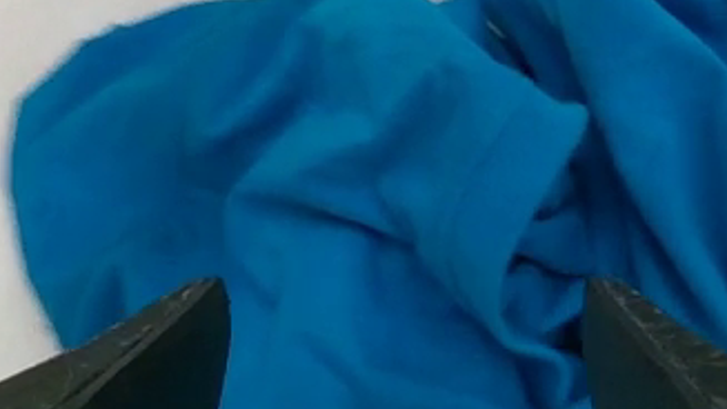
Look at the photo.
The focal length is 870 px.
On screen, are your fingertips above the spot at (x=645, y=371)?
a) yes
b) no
a) yes
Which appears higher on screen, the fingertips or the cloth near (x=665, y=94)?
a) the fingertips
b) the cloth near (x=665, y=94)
b) the cloth near (x=665, y=94)
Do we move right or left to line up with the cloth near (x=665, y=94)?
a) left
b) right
b) right
